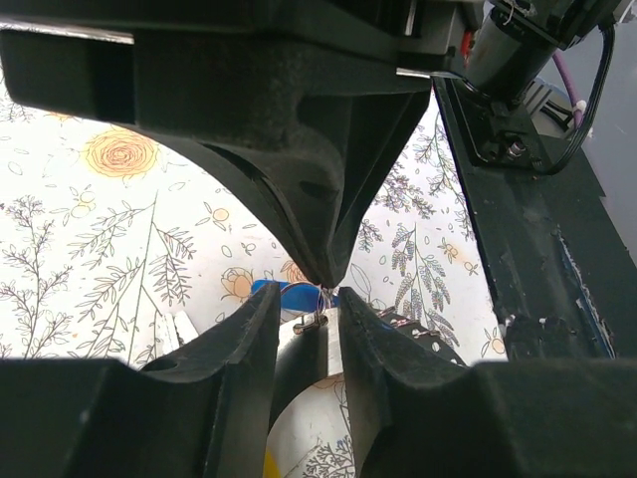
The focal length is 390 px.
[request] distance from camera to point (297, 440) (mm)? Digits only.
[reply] 176
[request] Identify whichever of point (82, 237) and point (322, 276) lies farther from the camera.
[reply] point (82, 237)
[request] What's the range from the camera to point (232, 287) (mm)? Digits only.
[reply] 210
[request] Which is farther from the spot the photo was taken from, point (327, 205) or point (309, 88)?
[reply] point (327, 205)
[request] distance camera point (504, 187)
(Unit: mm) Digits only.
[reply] 298
